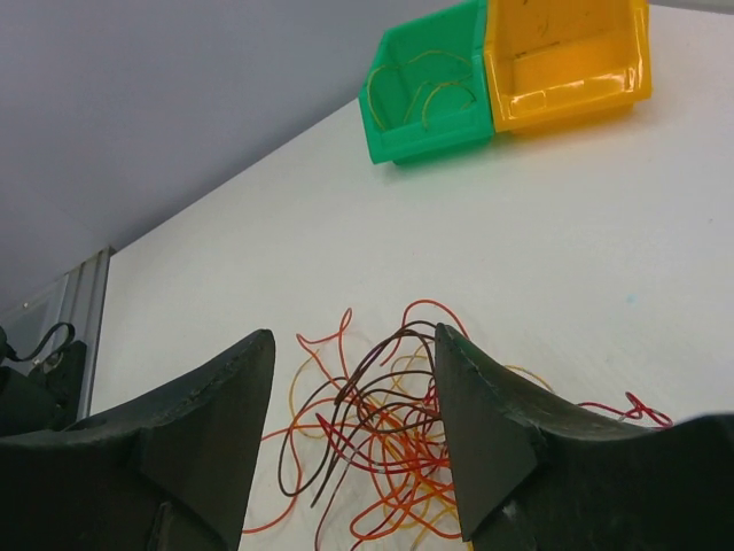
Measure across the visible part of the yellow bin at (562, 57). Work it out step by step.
Physical size ≈ 12.3 cm
Opposite edges: (486, 66), (649, 58)
Size in the image = √((649 - 486)² + (66 - 58)²) = 163 px
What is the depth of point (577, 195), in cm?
34.4
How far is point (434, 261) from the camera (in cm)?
36.2
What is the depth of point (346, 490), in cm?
26.7
